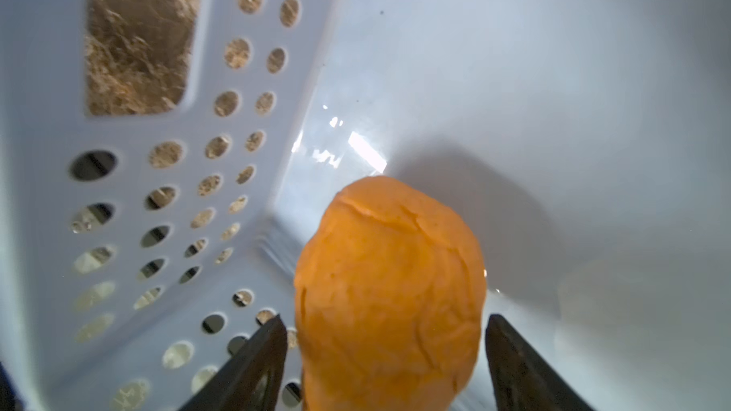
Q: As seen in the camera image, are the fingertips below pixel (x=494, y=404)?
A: nope
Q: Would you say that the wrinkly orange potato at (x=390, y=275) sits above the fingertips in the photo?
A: yep
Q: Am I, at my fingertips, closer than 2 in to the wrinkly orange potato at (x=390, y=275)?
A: yep
